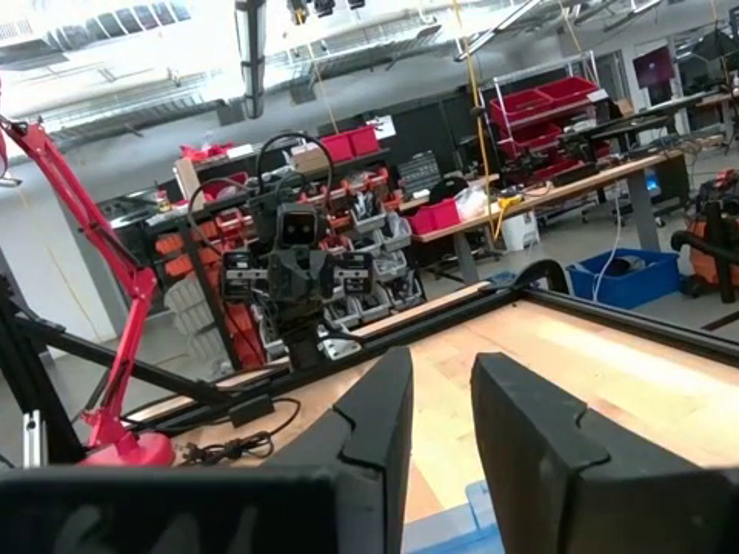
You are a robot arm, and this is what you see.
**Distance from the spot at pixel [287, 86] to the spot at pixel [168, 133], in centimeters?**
roughly 120.4 centimeters

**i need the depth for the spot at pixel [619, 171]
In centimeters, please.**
roughly 250.9 centimeters

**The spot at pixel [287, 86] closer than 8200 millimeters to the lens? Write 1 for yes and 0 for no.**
1

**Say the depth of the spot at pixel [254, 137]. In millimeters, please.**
roughly 4867 millimeters

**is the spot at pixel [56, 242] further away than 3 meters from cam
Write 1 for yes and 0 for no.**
1

